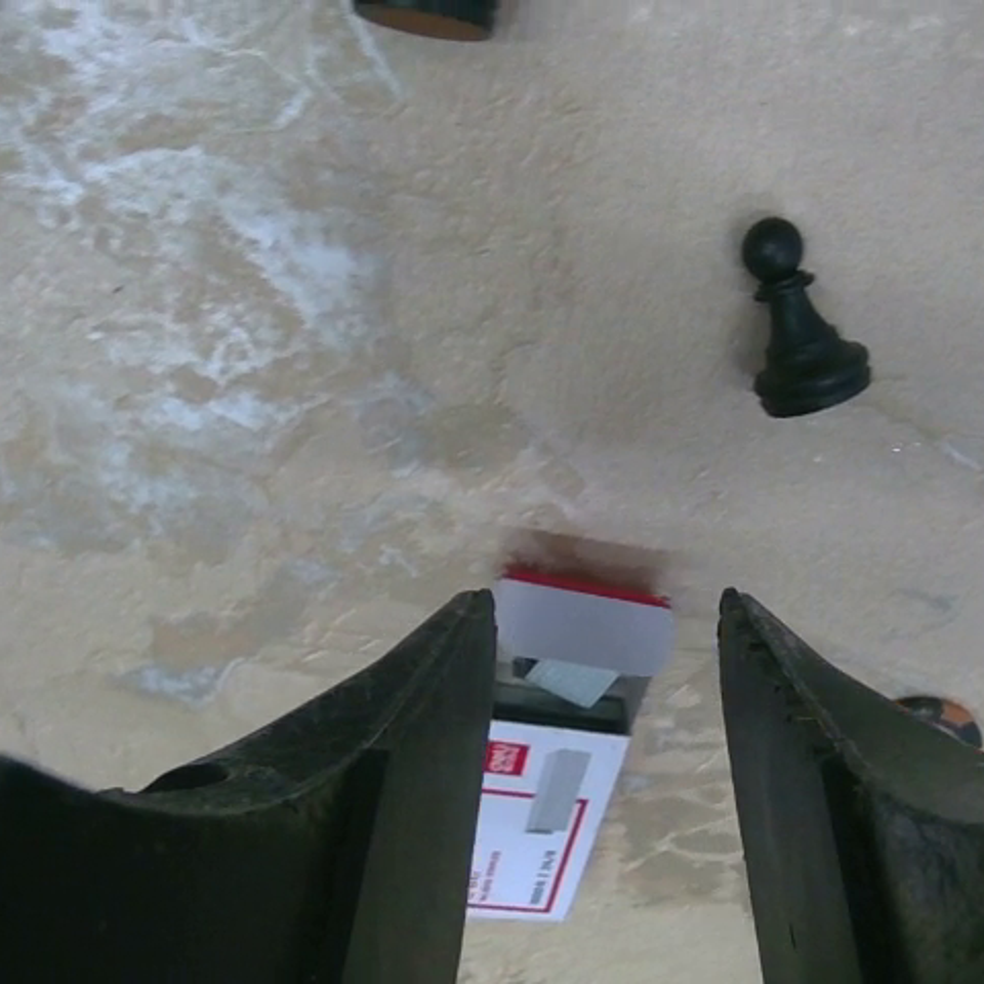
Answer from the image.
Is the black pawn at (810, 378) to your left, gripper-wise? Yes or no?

no

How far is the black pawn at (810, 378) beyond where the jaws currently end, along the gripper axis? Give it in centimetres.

3.8 centimetres.

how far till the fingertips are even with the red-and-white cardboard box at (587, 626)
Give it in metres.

About 0.025 metres along the axis.

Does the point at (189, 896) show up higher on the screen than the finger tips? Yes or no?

No.

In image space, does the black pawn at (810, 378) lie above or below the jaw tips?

The black pawn at (810, 378) appears above the jaw tips in the photo.

